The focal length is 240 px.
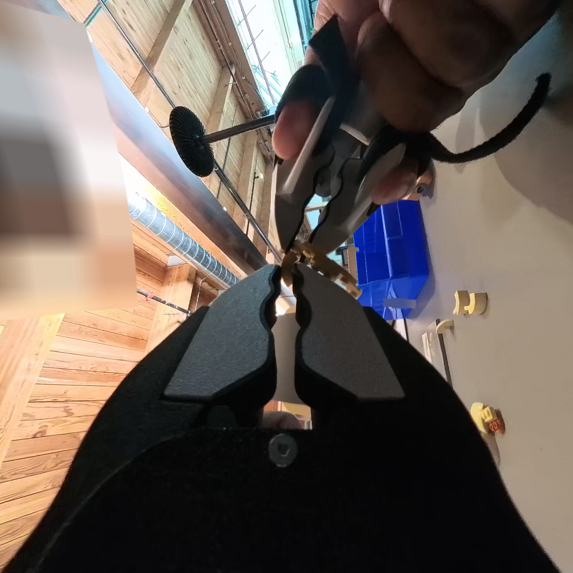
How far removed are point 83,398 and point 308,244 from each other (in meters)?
3.016

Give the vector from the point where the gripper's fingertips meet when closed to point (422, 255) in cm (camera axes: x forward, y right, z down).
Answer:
(20.0, 19.4, -3.3)

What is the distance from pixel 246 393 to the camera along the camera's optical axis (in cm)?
6.8

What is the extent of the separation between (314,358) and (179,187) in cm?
287.4

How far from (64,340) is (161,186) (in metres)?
1.691

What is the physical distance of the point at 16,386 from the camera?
5.084ft

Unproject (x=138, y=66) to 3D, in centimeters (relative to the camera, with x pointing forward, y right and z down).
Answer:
(310.2, -190.4, -284.4)

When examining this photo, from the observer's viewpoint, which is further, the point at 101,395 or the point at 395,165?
the point at 101,395

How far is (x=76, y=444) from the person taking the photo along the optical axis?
85.04 inches

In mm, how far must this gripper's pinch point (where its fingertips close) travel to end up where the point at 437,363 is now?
296

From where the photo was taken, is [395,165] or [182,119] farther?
[182,119]

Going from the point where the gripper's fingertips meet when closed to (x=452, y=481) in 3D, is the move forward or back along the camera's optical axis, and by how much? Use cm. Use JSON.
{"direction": "back", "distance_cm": 9.7}

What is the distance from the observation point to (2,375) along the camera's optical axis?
5.167ft

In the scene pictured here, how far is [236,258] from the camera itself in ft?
12.581

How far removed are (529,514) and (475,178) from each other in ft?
0.761

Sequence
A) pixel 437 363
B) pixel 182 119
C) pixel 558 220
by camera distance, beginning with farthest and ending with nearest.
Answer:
pixel 182 119, pixel 437 363, pixel 558 220

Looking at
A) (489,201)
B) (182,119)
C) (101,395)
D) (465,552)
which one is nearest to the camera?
(465,552)

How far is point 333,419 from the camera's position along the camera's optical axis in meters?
0.058

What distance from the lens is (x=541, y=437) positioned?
5.37 inches

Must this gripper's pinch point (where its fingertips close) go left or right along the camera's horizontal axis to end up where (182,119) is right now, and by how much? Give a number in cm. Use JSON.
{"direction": "left", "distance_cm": 63.3}

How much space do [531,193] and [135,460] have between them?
7.80 inches

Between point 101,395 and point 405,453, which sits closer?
point 405,453

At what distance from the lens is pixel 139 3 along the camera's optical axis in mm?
3225

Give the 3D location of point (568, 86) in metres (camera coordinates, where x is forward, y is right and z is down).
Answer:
(0.102, 0.119, -0.084)

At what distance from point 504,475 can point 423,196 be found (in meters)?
0.308

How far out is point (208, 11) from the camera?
14.511 feet

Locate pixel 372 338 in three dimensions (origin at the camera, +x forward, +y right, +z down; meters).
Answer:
(0.080, 0.029, 0.017)
